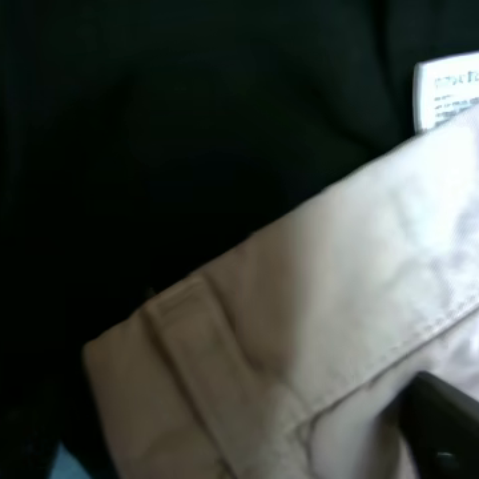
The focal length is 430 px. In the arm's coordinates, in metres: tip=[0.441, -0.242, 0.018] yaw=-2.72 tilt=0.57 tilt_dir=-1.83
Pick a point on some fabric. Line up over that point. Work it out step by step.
Fabric: pixel (462, 268)
Going straight down, the gripper lands at: (230, 396)
Gap right in the picture ~ 0.045 m
Gap up in the picture ~ 0.029 m
Picture right, in the arm's axes = (cos(yaw), sin(yaw)) = (cos(-2.72), sin(-2.72)) = (-0.912, -0.409)
Picture up, in the arm's axes = (-sin(yaw), cos(yaw)) = (0.409, -0.912)
Move = gap right * picture right + gap up * picture up = 0.045 * (-0.912, -0.409) + 0.029 * (0.409, -0.912) = (-0.029, -0.045) m
Goal = tip + move = (0.441, -0.242) + (-0.029, -0.045) = (0.412, -0.287) m
Length of the move = sqrt((-0.029)**2 + (-0.045)**2) = 0.054 m
Lined up to begin with (within 0.02 m)? 0.054 >= 0.02, so no
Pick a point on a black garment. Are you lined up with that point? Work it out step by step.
Black garment: pixel (63, 141)
Going straight down, the gripper lands at: (230, 396)
Gap right in the picture ~ -0.035 m
Gap up in the picture ~ 0.052 m
Picture right, in the arm's axes = (cos(yaw), sin(yaw)) = (cos(-2.72), sin(-2.72)) = (-0.912, -0.409)
Picture up, in the arm's axes = (-sin(yaw), cos(yaw)) = (0.409, -0.912)
Move = gap right * picture right + gap up * picture up = -0.035 * (-0.912, -0.409) + 0.052 * (0.409, -0.912) = (0.053, -0.033) m
Goal = tip + move = (0.441, -0.242) + (0.053, -0.033) = (0.494, -0.275) m
Length of the move = sqrt(0.053**2 + (-0.033)**2) = 0.062 m
Lined up (within 0.02 m)? 0.062 >= 0.02, so no
